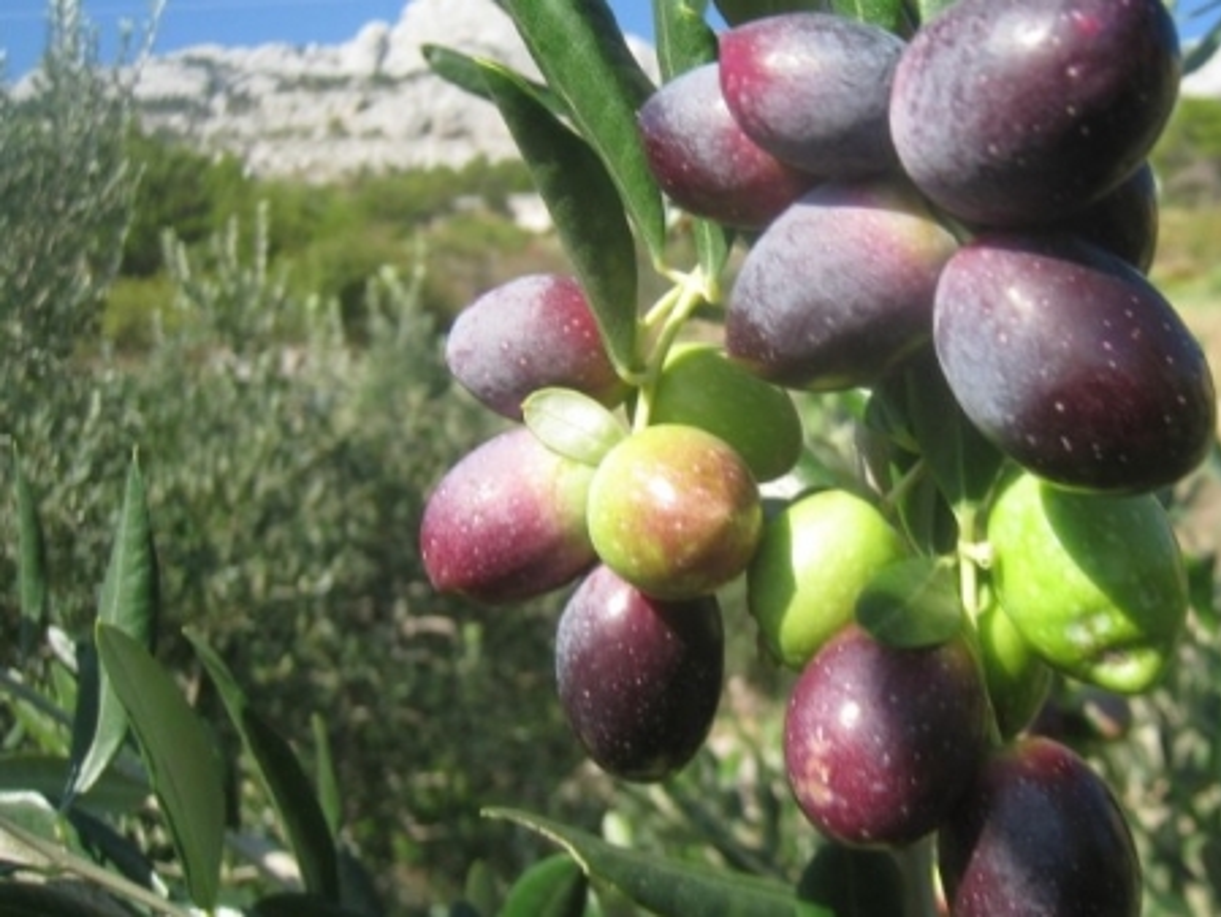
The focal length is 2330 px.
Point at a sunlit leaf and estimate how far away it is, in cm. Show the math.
Pixel: (126, 617)
Edge pixels: (82, 790), (139, 465)
Size in the image = √((139 − 82)² + (790 − 465)²) = 330 px
Actual size ≈ 3.9 cm
Distance from the camera = focal length × actual size ÷ size in the image = 2330 × 3.9 ÷ 330 = 27.5 cm
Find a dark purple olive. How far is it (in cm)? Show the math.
Pixel: (1073, 364)
Edge pixels: (948, 264), (1197, 465)
Size in the image = √((1197 − 948)² + (465 − 264)²) = 320 px
Actual size ≈ 2.6 cm
Distance from the camera = focal length × actual size ÷ size in the image = 2330 × 2.6 ÷ 320 = 18.9 cm
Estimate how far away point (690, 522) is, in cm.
20.7
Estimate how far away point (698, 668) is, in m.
0.22
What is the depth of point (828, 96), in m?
0.20
